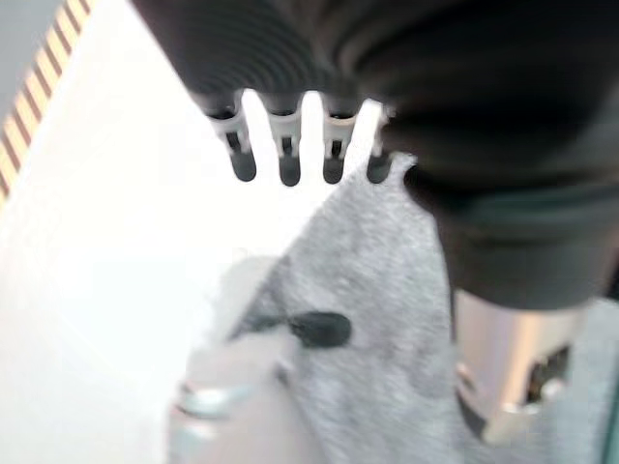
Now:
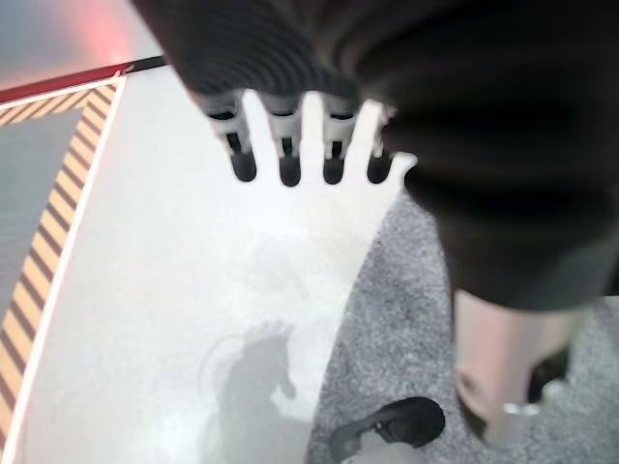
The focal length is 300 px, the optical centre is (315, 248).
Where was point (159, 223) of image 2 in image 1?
[143, 97]
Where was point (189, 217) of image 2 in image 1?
[173, 97]
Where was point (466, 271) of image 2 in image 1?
on the gripper
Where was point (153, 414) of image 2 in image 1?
[109, 269]
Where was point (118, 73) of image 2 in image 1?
out of view
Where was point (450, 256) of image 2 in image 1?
on the gripper
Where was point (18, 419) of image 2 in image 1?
out of view
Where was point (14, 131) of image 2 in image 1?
out of view
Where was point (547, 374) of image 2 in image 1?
on the gripper
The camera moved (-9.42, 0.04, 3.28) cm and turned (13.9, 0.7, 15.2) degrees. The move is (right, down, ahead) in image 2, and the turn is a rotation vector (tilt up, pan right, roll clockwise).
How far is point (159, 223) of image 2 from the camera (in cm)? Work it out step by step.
In image 1: (143, 97)
Lens distortion: small
With the camera's turn undone = (143, 97) rotated by (-13.9, -0.7, -15.2) degrees = (128, 224)
Disparity in x = 128 − 159 = -31 px
Pixels from centre = 128 − 315 = -187 px
Depth = (focal length × move right − pixels from centre × move ahead) ÷ disparity = (300 × (-9.42) − (-187) × 3.28) ÷ (-31) = (-2826 − (-613.36)) ÷ (-31) = -2212.64 ÷ (-31) = 71.4 cm
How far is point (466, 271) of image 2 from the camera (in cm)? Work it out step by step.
In image 1: it moves with the camera, so can't triangulate
Depth by eye ≈ 13.2 cm
